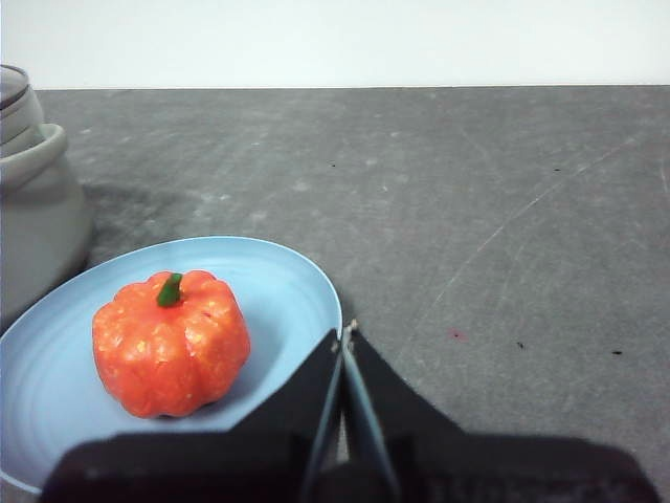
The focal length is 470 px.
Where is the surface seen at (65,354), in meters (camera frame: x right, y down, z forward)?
(-0.174, 0.065, 0.296)

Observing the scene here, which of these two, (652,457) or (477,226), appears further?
(477,226)

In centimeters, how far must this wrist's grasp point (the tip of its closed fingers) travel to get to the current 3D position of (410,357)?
15.9

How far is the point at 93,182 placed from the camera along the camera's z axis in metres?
0.513

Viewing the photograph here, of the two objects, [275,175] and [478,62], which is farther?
[478,62]

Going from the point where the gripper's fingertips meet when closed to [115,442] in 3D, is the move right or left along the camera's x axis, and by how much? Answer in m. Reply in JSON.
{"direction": "left", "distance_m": 0.027}

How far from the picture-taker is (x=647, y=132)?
0.525m

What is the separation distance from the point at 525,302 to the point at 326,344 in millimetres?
235

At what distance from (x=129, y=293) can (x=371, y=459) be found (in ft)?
0.693

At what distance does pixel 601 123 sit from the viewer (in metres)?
0.558

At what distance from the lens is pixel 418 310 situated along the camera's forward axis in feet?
1.036

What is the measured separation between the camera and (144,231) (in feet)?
1.389

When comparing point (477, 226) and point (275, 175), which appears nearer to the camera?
point (477, 226)

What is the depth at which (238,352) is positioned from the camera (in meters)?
0.253

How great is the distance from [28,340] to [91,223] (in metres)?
0.115

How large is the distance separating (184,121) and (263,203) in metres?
0.293

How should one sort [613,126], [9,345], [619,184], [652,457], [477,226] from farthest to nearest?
[613,126]
[619,184]
[477,226]
[9,345]
[652,457]

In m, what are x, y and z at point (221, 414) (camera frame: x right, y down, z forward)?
(-0.066, 0.089, 0.256)

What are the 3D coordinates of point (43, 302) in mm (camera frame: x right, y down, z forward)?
(-194, 34, 306)

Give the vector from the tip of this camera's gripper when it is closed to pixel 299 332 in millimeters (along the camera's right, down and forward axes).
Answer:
(-28, 27, 168)

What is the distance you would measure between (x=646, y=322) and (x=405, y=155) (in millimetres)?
299

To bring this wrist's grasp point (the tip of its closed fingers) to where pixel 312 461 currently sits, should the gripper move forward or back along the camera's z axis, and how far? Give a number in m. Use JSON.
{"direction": "back", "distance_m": 0.056}

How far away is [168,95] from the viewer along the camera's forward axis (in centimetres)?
77.7

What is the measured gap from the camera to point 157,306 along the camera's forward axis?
0.247m

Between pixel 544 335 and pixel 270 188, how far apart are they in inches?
11.65

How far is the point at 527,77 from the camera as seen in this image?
0.696 meters

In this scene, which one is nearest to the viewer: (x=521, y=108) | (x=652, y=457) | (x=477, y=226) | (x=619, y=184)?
(x=652, y=457)
